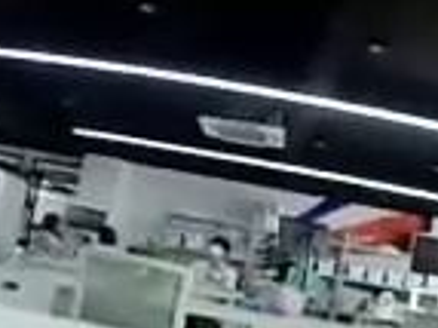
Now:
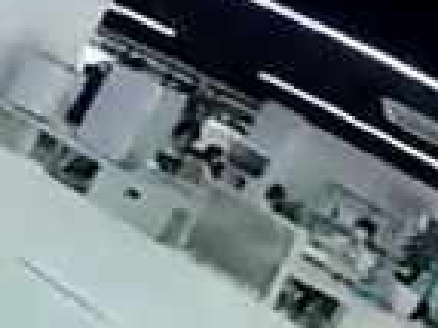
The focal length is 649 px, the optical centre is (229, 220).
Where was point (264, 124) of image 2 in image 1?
[90, 178]
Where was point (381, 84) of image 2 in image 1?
[196, 104]
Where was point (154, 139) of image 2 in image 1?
[10, 226]
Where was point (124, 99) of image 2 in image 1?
out of view
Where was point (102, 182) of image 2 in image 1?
out of view
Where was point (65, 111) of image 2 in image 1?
out of view
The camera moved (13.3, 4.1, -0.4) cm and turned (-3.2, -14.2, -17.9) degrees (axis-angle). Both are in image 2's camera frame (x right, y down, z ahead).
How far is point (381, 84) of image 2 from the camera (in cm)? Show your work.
Same point in image 1: (196, 104)
Lens distortion: too large to triangulate
Estimated depth ≈ 477.1 cm
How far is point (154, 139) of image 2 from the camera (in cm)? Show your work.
Same point in image 1: (10, 226)
Lens distortion: too large to triangulate
Estimated depth ≈ 292.4 cm
